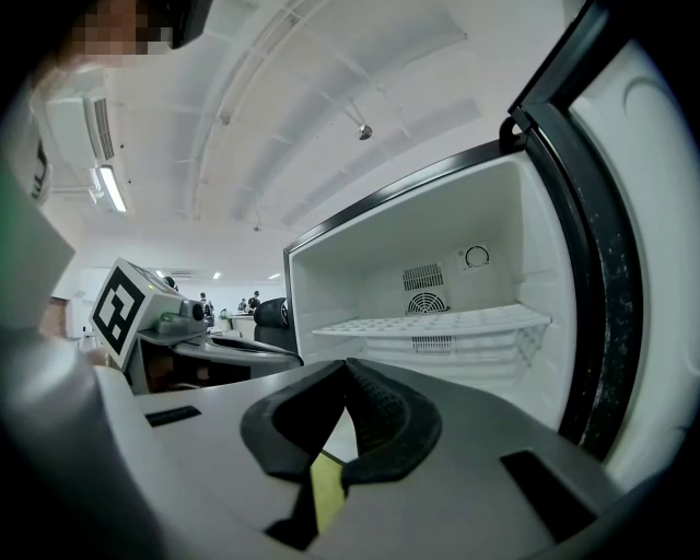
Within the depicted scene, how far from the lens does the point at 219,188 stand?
2793 millimetres

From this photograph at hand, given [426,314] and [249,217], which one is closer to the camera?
[426,314]

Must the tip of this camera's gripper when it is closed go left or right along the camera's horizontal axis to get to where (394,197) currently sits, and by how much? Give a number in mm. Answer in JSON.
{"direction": "right", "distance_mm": 60}

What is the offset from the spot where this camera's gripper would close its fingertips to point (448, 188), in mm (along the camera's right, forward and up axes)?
(114, 41, 146)

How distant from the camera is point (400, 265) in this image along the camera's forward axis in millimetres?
386

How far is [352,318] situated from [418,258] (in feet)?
0.712

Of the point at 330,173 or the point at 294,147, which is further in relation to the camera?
the point at 330,173

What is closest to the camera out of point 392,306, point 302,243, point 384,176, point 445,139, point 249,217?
point 302,243

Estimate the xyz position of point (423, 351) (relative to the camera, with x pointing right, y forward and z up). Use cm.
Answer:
(17.1, 33.7, -17.0)

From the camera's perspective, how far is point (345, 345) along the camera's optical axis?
0.376m

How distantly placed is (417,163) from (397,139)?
67.1cm

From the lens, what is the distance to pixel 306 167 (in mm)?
2889

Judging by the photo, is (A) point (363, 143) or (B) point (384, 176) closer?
(A) point (363, 143)

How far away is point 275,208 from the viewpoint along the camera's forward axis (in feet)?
12.235

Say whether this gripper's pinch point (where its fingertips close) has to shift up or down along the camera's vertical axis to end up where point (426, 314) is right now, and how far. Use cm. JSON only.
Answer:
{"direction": "down", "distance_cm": 2.8}

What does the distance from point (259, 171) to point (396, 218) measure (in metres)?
3.687

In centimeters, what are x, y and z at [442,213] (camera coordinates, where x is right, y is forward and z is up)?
(12.5, 19.5, 8.3)

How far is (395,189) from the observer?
0.177 meters

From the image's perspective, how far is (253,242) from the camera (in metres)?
4.136

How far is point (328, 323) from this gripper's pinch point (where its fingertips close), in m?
0.253

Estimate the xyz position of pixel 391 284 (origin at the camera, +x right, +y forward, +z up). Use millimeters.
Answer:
(105, 400, -20)

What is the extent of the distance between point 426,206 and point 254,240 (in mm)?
4851

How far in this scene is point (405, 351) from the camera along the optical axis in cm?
36.4

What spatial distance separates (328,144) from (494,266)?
10.712 ft

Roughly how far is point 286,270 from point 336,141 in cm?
314.6

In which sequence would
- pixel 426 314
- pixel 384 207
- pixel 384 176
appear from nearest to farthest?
pixel 384 207, pixel 426 314, pixel 384 176

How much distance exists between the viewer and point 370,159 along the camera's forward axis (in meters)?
2.821
